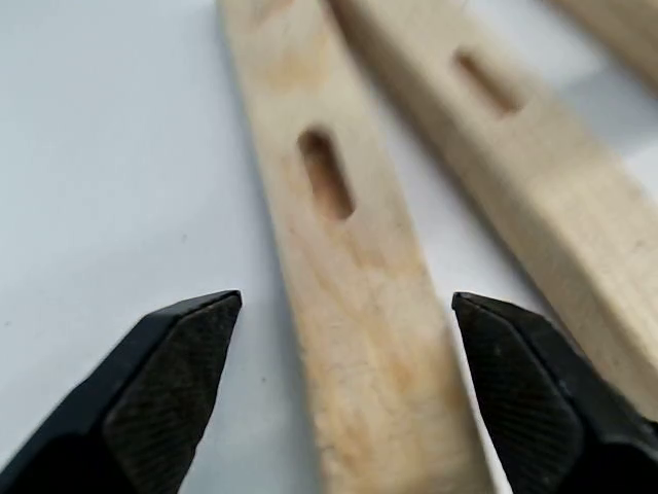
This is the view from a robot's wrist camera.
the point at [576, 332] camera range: 4 in
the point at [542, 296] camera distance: 4 in
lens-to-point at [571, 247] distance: 4 in
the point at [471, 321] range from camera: 3 in
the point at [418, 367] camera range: 3 in
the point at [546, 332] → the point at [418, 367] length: 1 in
